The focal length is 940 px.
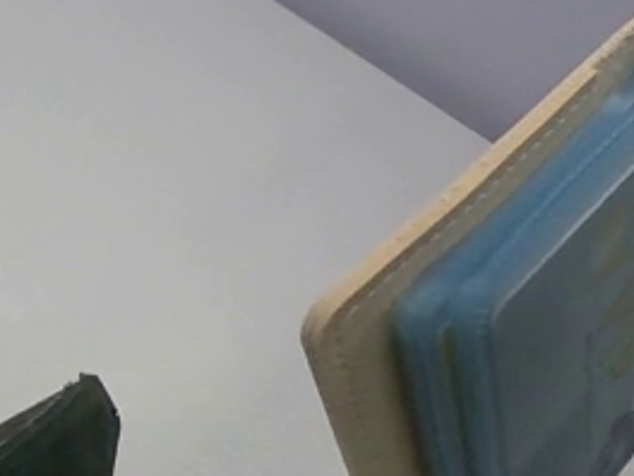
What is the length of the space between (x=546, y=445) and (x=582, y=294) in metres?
0.026

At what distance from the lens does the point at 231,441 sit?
0.462m

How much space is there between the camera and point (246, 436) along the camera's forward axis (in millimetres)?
468

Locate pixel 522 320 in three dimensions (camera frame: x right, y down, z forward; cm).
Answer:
(2.8, 1.1, 12.6)

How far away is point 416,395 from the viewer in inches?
5.03

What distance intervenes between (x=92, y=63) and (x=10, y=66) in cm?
5.7

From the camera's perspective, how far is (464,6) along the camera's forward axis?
79.2cm

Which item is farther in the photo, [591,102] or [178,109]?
[178,109]

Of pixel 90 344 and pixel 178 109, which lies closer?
pixel 90 344

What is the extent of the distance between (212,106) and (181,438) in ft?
0.983

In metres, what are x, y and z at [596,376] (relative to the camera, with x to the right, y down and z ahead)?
(0.046, 0.023, 0.150)

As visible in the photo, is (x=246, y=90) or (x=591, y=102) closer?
(x=591, y=102)

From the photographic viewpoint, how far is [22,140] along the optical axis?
0.584 metres

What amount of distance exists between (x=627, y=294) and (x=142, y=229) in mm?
438

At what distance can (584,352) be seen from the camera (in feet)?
0.470

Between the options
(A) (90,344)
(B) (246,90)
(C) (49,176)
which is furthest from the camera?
(B) (246,90)

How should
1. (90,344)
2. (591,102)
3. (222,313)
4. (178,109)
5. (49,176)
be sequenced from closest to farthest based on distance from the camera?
1. (591,102)
2. (90,344)
3. (222,313)
4. (49,176)
5. (178,109)

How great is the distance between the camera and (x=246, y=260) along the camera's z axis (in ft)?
1.870

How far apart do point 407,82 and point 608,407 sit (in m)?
0.711

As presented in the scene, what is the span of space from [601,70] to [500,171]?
0.078 feet

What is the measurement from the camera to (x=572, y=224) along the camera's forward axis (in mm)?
128

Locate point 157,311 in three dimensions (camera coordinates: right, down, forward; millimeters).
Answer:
(-84, 40, 514)

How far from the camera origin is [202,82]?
0.706m
